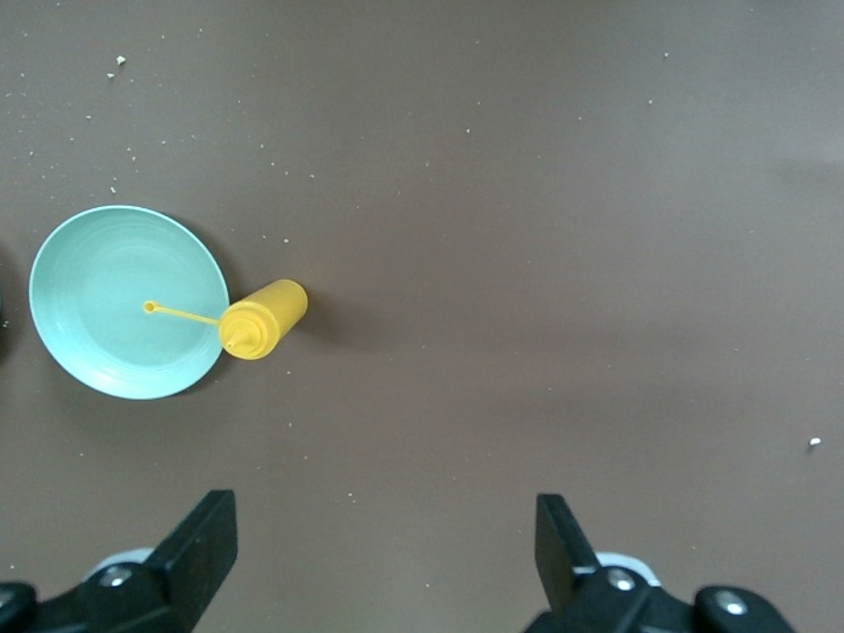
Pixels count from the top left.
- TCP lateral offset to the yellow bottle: left 11.8cm
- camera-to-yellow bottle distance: 39.5cm
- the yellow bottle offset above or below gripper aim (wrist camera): up 3.0cm
